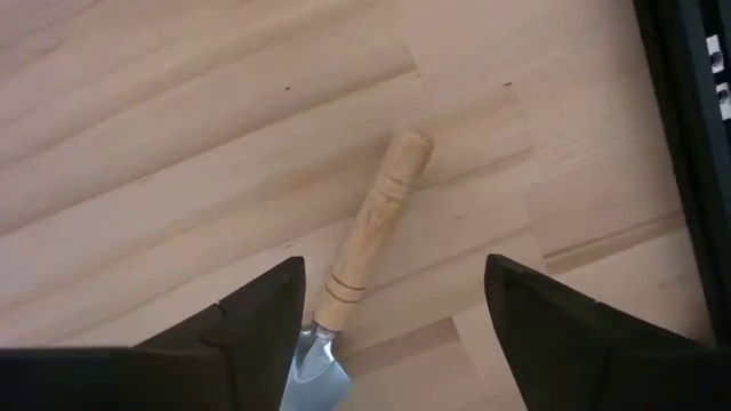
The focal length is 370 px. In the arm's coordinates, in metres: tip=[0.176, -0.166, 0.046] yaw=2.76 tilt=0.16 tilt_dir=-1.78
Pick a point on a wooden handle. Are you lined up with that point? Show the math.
Wooden handle: pixel (409, 150)
Going straight down, the gripper lands at: (391, 233)
Error right in the image ≈ 0.006 m
Error up in the image ≈ 0.034 m
Image right, in the arm's axes = (cos(yaw), sin(yaw)) = (cos(2.76), sin(2.76)) = (-0.928, 0.372)
Image up, in the arm's axes = (-sin(yaw), cos(yaw)) = (-0.372, -0.928)
Move = error right × image right + error up × image up = 0.006 × (-0.928, 0.372) + 0.034 × (-0.372, -0.928) = (-0.018, -0.029) m
Goal = tip + move = (0.176, -0.166) + (-0.018, -0.029) = (0.158, -0.195) m
Length of the move = √((-0.018)² + (-0.029)²) = 0.034 m
Lined up (within 0.02 m)? 0.034 ≥ 0.02, so no
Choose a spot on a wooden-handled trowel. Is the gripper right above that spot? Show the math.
Wooden-handled trowel: pixel (318, 381)
Going straight down, the gripper lands at: (391, 233)
Error right in the image ≈ -0.032 m
Error up in the image ≈ -0.075 m
Image right, in the arm's axes = (cos(yaw), sin(yaw)) = (cos(2.76), sin(2.76)) = (-0.928, 0.372)
Image up, in the arm's axes = (-sin(yaw), cos(yaw)) = (-0.372, -0.928)
Move = error right × image right + error up × image up = -0.032 × (-0.928, 0.372) + (-0.075) × (-0.372, -0.928) = (0.058, 0.058) m
Goal = tip + move = (0.176, -0.166) + (0.058, 0.058) = (0.234, -0.108) m
Length of the move = √(0.058² + 0.058²) = 0.082 m
Lined up (within 0.02 m)? 0.082 ≥ 0.02, so no
